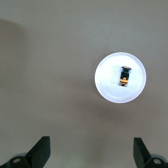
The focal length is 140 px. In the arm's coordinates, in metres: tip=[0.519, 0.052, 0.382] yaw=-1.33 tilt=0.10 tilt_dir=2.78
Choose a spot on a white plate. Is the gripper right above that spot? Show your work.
White plate: pixel (109, 86)
Spot straight below the gripper: (104, 85)
Offset right in the picture ≈ 0.021 m
Offset up in the picture ≈ -0.007 m
Picture right, in the arm's axes = (cos(yaw), sin(yaw)) = (cos(-1.33), sin(-1.33)) = (0.238, -0.971)
Picture up, in the arm's axes = (-sin(yaw), cos(yaw)) = (0.971, 0.238)
Move = offset right · picture right + offset up · picture up = 0.021 · (0.238, -0.971) + (-0.007) · (0.971, 0.238) = (-0.002, -0.022) m
New position = tip + move = (0.519, 0.052) + (-0.002, -0.022) = (0.517, 0.030) m
Length of the move = √((-0.002)² + (-0.022)²) = 0.022 m
Lined up (within 0.02 m)? 0.022 ≥ 0.02, so no
